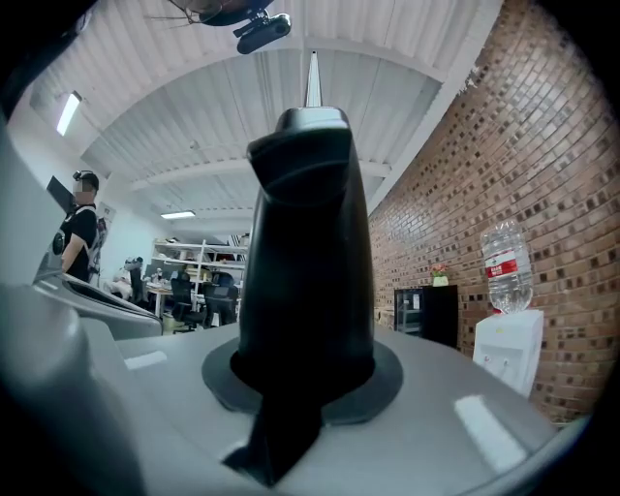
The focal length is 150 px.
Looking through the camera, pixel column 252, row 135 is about 1.33 m away.
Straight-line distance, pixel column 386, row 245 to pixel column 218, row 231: 3.15 m.
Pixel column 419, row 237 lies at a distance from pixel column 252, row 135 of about 2.02 m.
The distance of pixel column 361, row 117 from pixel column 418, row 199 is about 0.98 m.
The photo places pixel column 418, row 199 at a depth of 1.16 m.
